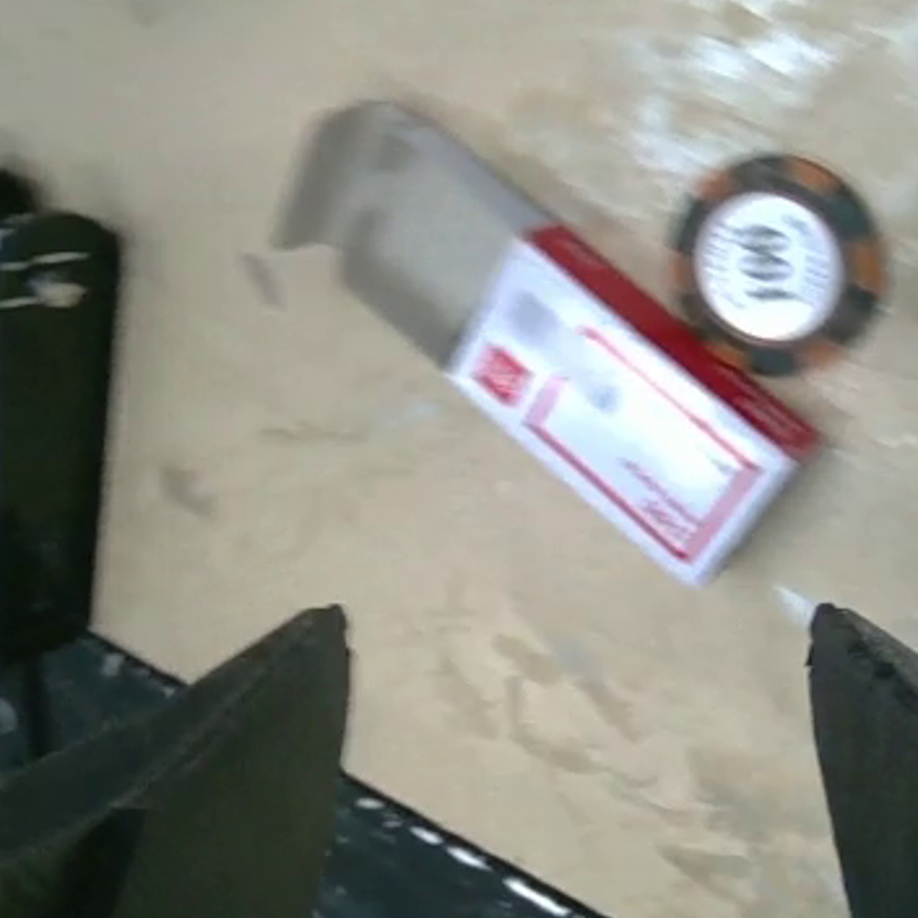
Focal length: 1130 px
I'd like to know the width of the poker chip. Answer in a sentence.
For the poker chip, the width is 3.9 centimetres.
